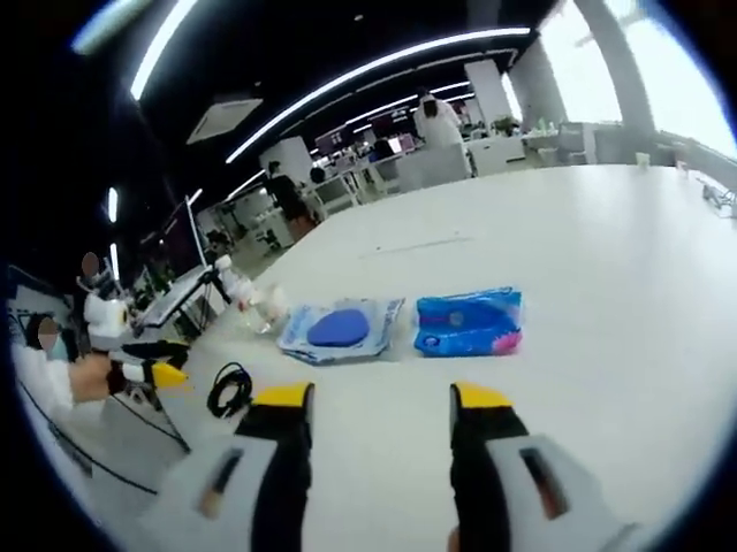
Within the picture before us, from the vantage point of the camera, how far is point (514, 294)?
0.829 ft

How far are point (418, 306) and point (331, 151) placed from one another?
146.44 inches

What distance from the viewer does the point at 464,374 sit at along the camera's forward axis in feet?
0.768

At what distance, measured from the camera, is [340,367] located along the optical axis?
0.311 m

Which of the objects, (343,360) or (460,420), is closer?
(460,420)

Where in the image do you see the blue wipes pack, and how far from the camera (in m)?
(469, 322), 0.277 m

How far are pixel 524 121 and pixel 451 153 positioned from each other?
427.8 centimetres

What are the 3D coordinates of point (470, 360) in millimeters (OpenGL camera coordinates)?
(102, -90, -246)

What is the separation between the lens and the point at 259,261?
14.414 ft

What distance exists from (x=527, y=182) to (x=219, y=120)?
341.9cm

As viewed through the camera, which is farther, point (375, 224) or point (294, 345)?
point (375, 224)

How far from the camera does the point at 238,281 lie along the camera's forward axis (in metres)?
0.420

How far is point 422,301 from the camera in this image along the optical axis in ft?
0.961

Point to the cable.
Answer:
[229, 388]

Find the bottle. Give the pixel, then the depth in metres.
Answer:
(243,296), 0.424 metres

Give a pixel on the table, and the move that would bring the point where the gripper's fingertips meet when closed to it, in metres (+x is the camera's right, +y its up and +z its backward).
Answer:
(386, 270), offset (0.004, 0.074, -0.372)

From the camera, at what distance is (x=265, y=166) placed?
4.766 meters

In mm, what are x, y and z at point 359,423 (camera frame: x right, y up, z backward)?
(-20, -155, -226)

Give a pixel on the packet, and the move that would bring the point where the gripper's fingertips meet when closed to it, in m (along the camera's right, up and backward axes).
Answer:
[340, 328], offset (-0.071, -0.020, -0.239)

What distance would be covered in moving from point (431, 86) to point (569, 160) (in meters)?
3.742

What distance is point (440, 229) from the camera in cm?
58.2

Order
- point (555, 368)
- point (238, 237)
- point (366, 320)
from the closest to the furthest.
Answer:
point (555, 368), point (366, 320), point (238, 237)
